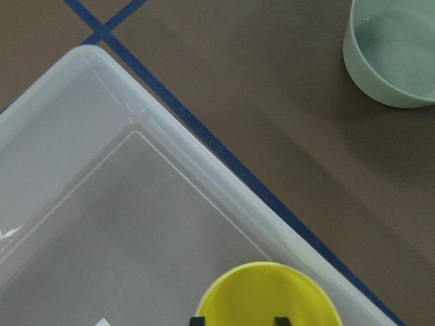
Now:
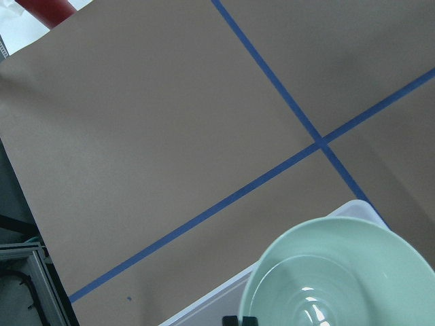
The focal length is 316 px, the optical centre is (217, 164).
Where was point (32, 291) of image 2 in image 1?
out of view
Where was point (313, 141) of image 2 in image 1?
[94, 29]
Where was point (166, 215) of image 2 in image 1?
out of view
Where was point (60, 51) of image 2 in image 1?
out of view
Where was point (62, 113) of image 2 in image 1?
out of view
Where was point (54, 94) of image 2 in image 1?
out of view
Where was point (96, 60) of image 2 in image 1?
out of view
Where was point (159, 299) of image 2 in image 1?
out of view
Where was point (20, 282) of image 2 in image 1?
out of view
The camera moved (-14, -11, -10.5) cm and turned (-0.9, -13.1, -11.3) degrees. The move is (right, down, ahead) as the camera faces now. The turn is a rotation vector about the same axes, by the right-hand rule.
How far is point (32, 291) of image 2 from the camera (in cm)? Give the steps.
Match in image 1: out of view, so can't triangulate
Estimated depth: about 120.2 cm
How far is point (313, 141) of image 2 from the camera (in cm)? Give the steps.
Match in image 1: (94, 29)
Lens distortion: small
Corrected for the turn = (94, 29) rotated by (0.9, 13.1, 11.3) degrees = (198, 16)
Parallax in y = 16 - 141 = -125 px
Pixels from centre = 16 - 164 = -148 px
Depth = (focal length * move down - pixels from centre * move ahead) / parallax = (316 * (-11) - (-148) * (-10.5)) / (-125) = (-3476 - 1554) / (-125) = -5030 / (-125) = 40.2 cm
